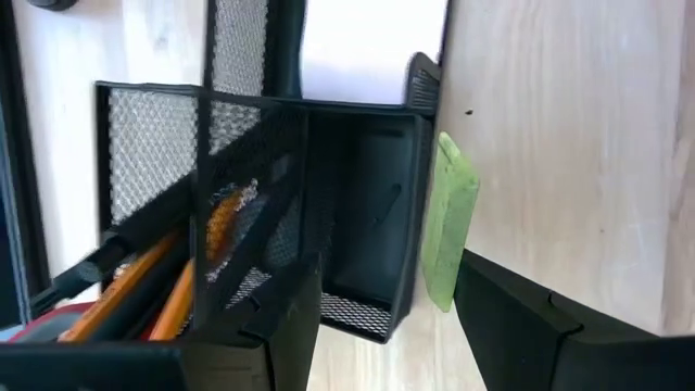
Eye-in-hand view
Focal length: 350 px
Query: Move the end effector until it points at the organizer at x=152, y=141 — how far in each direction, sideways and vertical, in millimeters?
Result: left 79, then up 33
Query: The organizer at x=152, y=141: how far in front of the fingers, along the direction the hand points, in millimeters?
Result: 24
